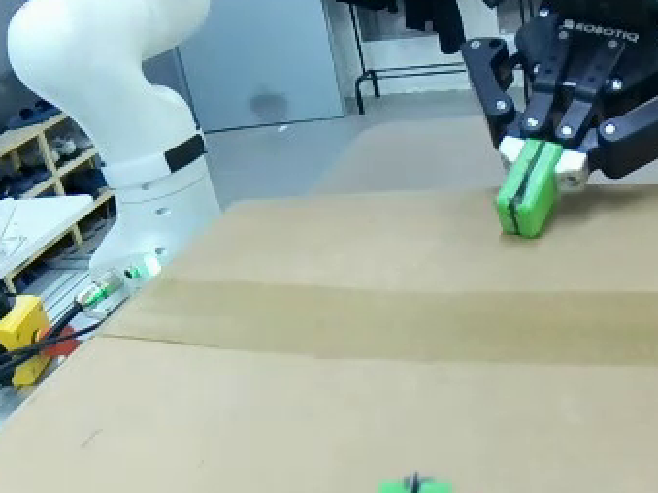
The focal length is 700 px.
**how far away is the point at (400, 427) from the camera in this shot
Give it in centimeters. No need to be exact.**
It's about 20 cm away.

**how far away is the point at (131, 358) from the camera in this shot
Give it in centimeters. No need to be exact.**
It's about 26 cm away.

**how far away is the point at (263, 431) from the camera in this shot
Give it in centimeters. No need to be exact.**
It's about 21 cm away.

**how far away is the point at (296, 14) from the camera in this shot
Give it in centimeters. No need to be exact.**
It's about 373 cm away.

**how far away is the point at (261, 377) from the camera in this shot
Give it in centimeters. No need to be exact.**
It's about 23 cm away.

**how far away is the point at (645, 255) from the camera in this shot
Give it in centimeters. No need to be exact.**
It's about 26 cm away.

